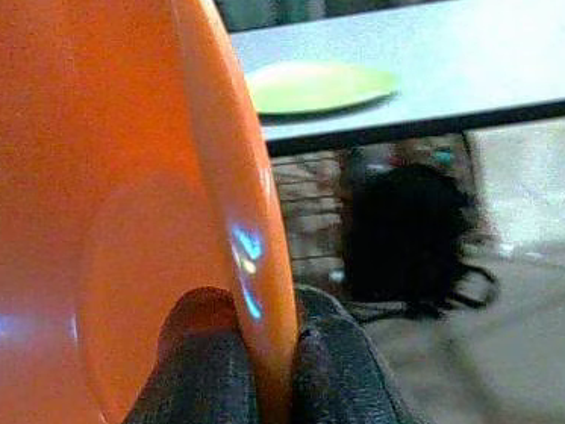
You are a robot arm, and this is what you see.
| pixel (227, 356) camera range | 3 in. |
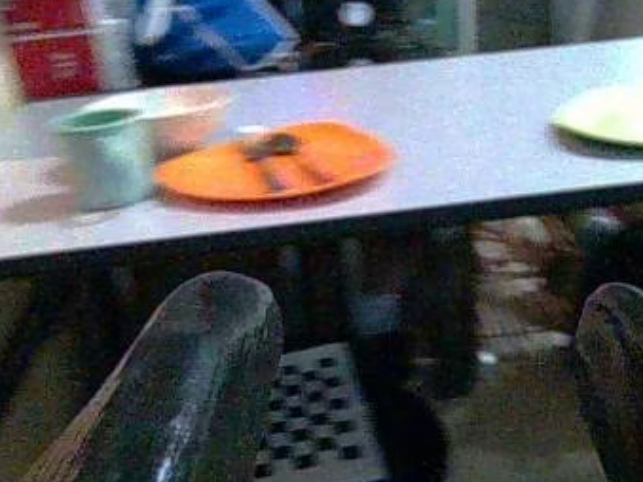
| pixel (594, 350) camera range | 4 in. |
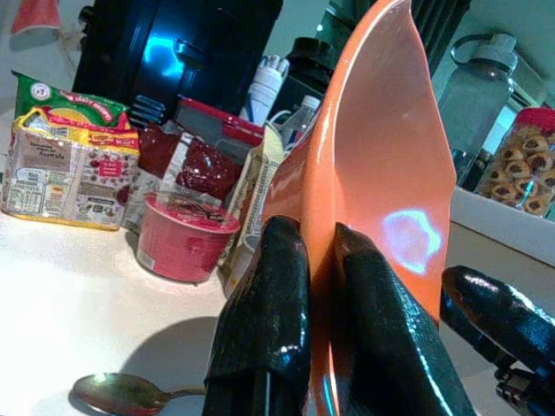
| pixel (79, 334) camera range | 12 in. |
